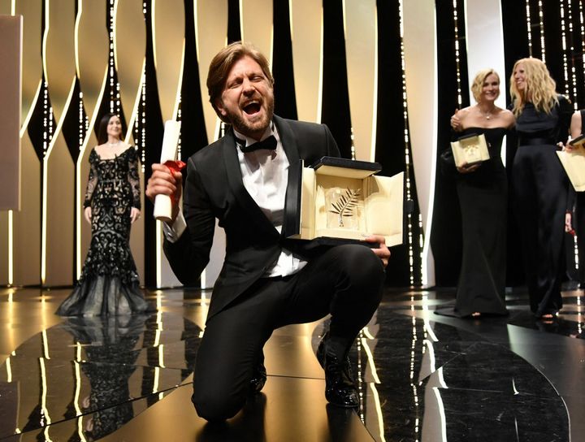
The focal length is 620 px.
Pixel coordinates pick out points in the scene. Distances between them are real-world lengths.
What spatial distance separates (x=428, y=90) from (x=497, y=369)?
4067 mm

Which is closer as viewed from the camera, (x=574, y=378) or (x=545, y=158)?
(x=574, y=378)

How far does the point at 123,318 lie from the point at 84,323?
352 mm

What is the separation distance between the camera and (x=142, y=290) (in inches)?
260

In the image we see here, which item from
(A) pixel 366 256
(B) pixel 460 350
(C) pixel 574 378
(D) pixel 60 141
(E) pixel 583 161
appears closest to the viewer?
(A) pixel 366 256

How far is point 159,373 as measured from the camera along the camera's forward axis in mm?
2352

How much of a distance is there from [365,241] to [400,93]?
15.1 feet

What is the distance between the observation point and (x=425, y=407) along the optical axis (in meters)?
1.79

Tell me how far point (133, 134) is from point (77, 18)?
1.48 m

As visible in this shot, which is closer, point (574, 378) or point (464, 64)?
point (574, 378)

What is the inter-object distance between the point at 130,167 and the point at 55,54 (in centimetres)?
311

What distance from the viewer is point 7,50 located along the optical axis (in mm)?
1557

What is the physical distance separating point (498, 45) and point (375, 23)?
4.01 feet

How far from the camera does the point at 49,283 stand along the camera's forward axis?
699cm

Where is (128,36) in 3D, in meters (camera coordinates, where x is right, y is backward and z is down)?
(-1.80, -6.80, -2.03)

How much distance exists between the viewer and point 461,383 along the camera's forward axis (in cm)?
208

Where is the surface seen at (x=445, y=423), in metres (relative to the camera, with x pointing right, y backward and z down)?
(0.40, -1.63, 0.54)

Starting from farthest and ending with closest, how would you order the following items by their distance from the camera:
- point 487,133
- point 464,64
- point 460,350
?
point 464,64, point 487,133, point 460,350

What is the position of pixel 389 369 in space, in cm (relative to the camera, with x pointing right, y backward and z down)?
(37, -234, 56)

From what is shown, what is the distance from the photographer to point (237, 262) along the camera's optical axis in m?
1.87

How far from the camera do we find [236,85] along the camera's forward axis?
6.01ft

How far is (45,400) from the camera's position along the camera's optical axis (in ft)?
6.44

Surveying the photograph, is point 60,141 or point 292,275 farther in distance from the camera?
point 60,141
